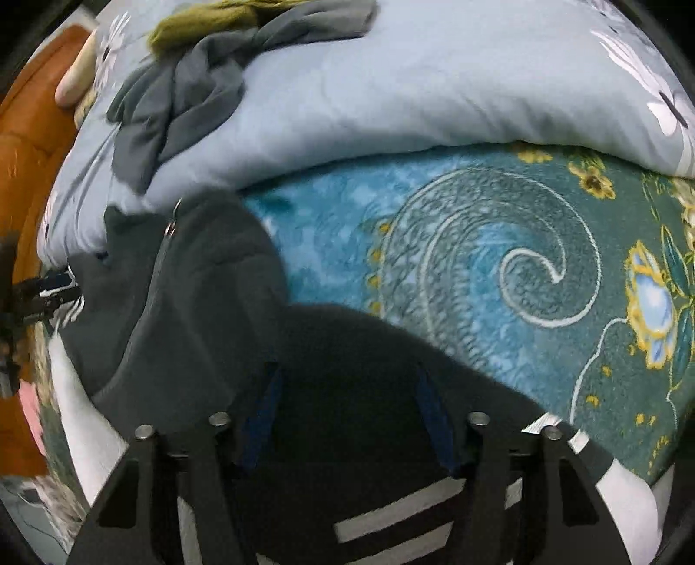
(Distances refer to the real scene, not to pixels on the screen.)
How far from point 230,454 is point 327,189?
0.15 metres

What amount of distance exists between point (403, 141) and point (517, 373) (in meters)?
0.15

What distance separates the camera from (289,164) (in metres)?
0.17

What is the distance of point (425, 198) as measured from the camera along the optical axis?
0.14 meters

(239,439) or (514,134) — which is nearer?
(239,439)

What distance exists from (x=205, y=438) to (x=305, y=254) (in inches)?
4.52

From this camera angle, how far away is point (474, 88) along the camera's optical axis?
0.11 meters

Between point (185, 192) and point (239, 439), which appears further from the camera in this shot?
point (185, 192)

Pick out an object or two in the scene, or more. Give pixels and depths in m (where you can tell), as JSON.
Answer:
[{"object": "grey garment", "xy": [183, 96], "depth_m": 0.144}, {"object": "teal patterned blanket", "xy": [500, 261], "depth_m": 0.124}, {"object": "orange wooden headboard", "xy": [27, 144]}]

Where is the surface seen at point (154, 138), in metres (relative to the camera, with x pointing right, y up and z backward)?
(-0.174, 0.145, -0.162)

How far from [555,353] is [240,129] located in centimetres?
24.3

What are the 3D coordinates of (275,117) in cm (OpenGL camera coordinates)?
(-4.8, 12.1, -14.5)

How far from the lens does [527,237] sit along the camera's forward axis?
12.1cm

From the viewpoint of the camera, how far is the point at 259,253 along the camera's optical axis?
152 millimetres

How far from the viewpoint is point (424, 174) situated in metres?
0.14

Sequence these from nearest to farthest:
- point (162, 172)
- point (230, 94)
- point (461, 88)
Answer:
point (461, 88) → point (230, 94) → point (162, 172)

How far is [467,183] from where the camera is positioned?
0.14 metres

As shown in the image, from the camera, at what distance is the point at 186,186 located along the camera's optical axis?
184mm
